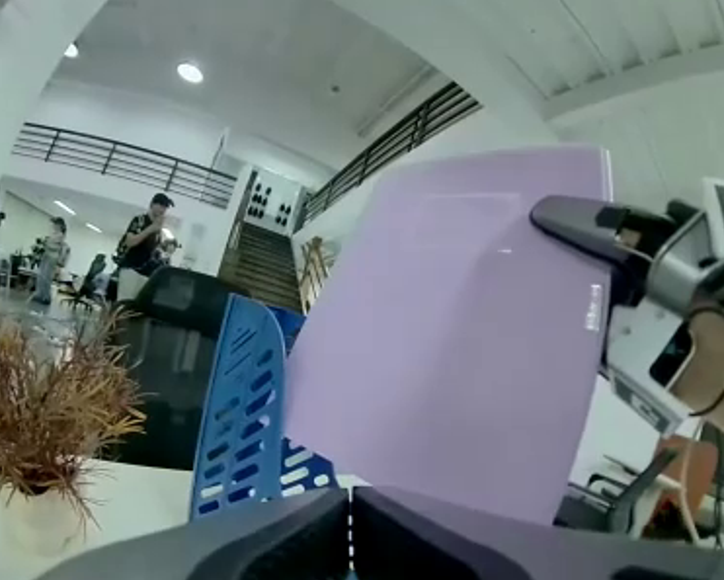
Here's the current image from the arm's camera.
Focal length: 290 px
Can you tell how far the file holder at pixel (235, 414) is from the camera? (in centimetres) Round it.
Somewhere near 25 centimetres.

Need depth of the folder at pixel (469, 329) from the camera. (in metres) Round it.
The camera is 0.20 metres from the folder at pixel (469, 329).

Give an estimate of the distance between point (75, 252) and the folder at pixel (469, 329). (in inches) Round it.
Around 305 inches, point to point.

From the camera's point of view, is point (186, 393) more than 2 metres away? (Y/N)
N

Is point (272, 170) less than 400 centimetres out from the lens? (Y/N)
N

